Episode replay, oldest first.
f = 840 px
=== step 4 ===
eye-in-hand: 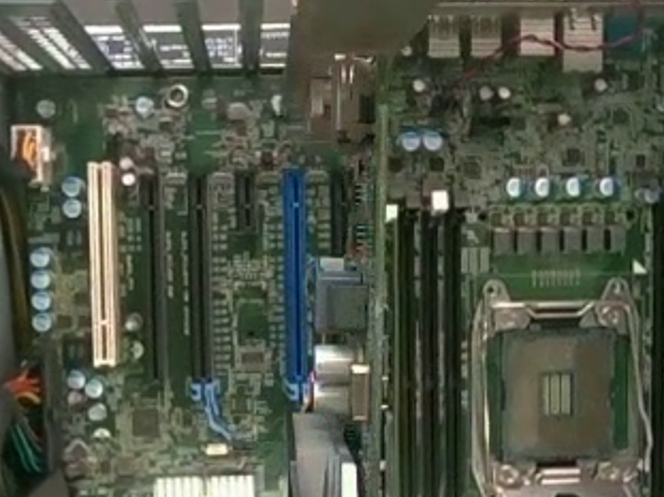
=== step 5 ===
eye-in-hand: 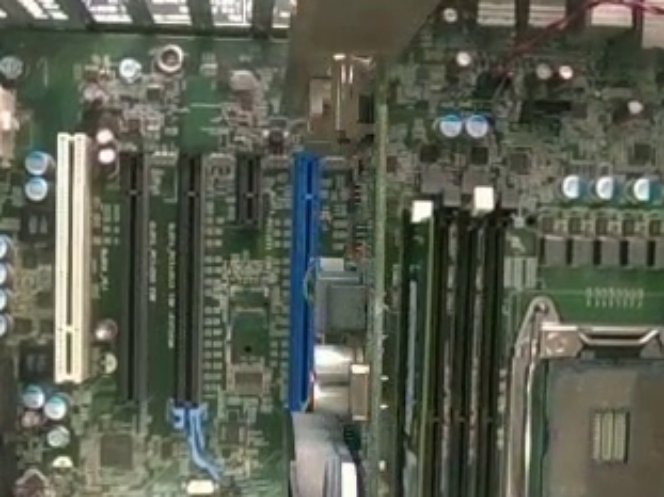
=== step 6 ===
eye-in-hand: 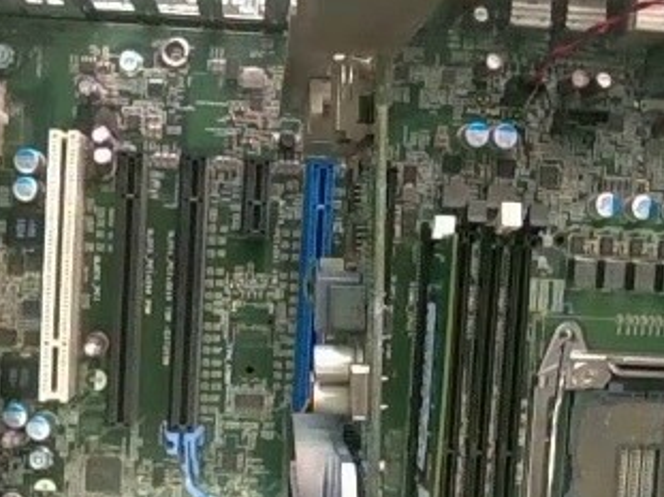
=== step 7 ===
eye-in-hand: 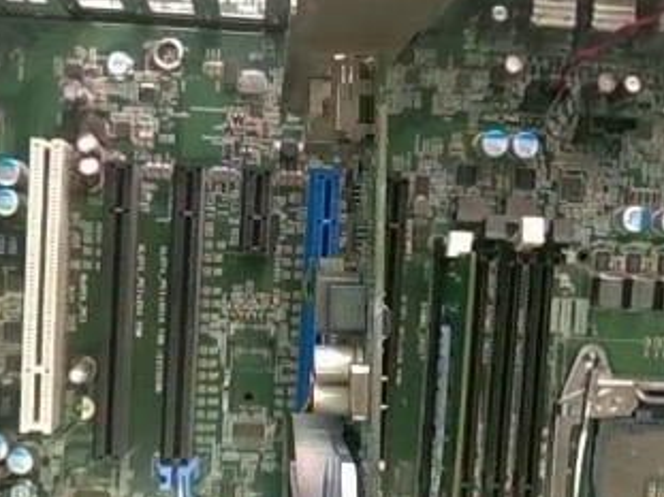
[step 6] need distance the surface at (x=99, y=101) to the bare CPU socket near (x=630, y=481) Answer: 22.1 cm.
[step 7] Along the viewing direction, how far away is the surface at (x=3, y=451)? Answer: 24.3 cm.
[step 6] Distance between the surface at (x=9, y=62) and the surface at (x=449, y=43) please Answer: 14.4 cm.
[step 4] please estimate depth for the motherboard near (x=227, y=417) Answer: 36.3 cm.
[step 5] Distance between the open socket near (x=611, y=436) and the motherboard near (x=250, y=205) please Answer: 15.9 cm.
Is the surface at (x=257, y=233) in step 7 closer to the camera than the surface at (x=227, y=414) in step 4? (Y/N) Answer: Y.
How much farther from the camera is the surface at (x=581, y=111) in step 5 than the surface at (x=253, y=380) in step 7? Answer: 5.7 cm.
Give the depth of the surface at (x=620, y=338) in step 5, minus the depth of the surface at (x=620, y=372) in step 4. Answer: -6.5 cm.
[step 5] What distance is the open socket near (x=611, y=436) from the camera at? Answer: 31.4 cm.
